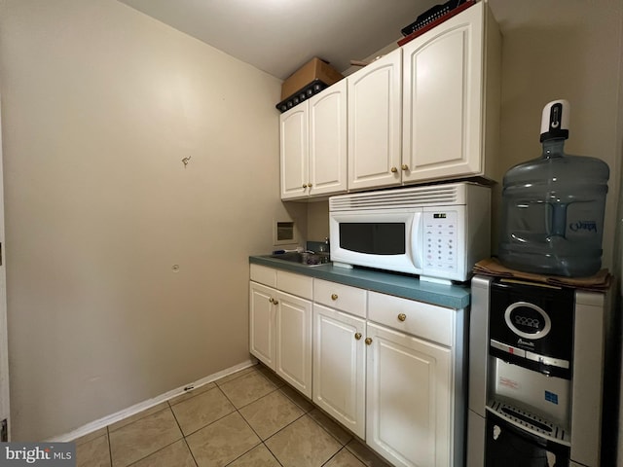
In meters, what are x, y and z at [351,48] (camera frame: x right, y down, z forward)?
(0.29, -1.33, 1.68)

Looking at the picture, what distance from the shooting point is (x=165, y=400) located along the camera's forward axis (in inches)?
60.8

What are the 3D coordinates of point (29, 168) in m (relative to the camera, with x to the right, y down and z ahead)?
(-1.37, -0.31, 1.13)

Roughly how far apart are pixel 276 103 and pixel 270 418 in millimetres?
2320

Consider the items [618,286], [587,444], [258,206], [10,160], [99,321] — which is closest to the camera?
[587,444]

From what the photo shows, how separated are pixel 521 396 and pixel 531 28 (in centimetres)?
159

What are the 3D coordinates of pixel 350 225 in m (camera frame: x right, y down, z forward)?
(0.23, -0.05, 1.36)

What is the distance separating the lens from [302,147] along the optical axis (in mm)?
1816

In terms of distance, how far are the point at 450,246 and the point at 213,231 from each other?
1499 mm

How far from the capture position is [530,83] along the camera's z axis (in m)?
1.12

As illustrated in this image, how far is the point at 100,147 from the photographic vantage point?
1297 mm

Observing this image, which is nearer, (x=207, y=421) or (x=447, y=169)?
(x=447, y=169)

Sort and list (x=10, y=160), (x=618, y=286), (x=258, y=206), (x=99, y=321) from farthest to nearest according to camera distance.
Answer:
(x=258, y=206) → (x=99, y=321) → (x=10, y=160) → (x=618, y=286)

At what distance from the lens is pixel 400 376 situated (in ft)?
3.26

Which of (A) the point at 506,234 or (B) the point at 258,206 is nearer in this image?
(A) the point at 506,234

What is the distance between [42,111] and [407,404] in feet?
7.16

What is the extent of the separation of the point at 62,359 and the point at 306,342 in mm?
1290

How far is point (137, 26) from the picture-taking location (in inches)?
55.0

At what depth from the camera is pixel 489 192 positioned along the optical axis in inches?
43.4

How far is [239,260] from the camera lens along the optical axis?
186cm

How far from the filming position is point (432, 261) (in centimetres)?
101

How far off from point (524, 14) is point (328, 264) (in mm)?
1611
